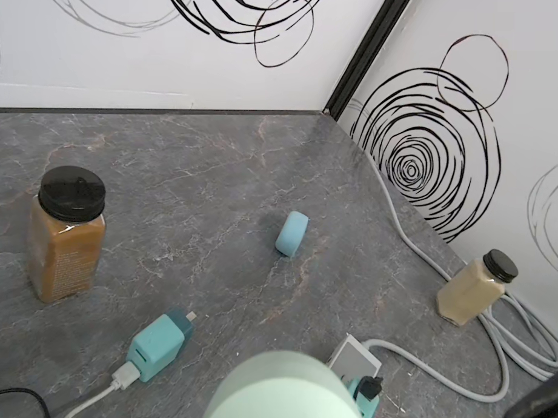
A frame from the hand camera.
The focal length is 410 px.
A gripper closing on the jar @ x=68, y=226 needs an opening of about 56 mm.
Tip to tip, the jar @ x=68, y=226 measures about 105 mm.
